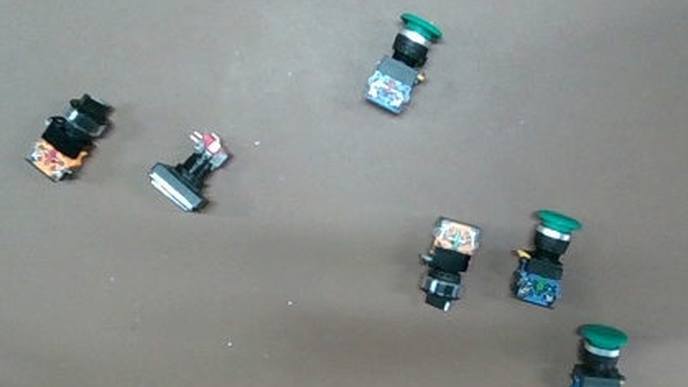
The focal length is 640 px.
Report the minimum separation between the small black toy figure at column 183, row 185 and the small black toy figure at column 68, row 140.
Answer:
approx. 5.8 cm
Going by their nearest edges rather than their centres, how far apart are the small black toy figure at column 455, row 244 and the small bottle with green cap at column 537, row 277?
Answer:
approx. 3.3 cm
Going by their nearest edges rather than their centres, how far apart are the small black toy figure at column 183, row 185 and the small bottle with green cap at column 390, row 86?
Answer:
approx. 12.5 cm
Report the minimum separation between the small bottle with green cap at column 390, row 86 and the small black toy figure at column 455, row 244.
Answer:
approx. 9.4 cm
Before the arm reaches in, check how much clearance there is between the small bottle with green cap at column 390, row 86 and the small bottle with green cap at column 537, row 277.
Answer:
approx. 14.1 cm
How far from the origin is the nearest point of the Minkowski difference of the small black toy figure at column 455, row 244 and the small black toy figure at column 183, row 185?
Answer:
approx. 18.3 cm
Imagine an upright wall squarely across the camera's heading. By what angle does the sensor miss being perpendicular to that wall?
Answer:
approx. 5 degrees
